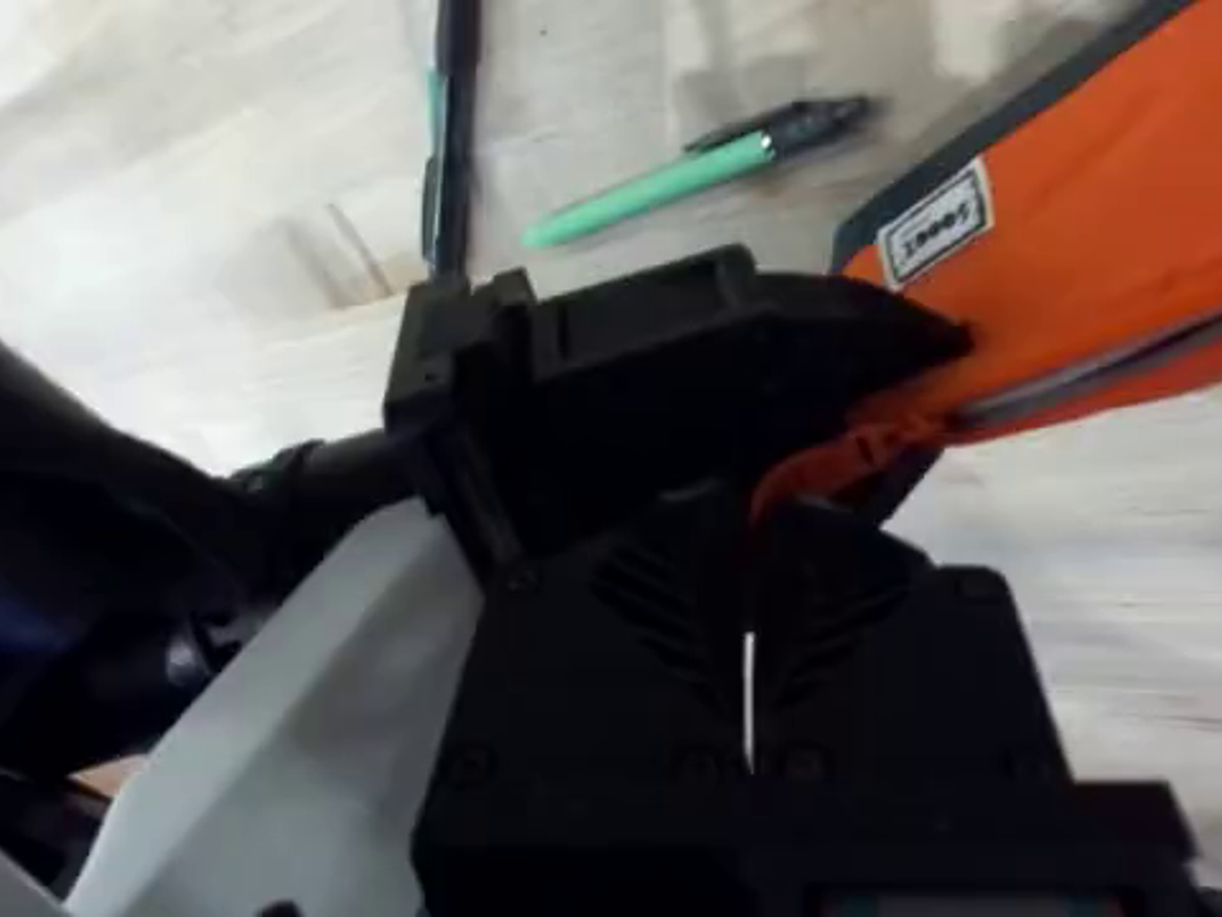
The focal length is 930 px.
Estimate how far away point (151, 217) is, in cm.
44.6
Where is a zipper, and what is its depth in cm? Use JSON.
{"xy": [823, 464], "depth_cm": 20.6}
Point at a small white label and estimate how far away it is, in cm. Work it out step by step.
Pixel: (938, 230)
Opposite edges: (882, 268), (989, 186)
Size in pixels = √((989 − 882)² + (268 − 186)²) = 135 px
Actual size ≈ 3.6 cm
Distance from the camera = focal length × actual size ÷ size in pixels = 930 × 3.6 ÷ 135 = 24.8 cm
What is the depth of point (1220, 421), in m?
0.29
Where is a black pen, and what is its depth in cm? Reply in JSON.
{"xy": [449, 128], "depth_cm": 33.7}
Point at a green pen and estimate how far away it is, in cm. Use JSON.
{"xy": [668, 177], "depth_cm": 30.9}
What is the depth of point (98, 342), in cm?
53.5
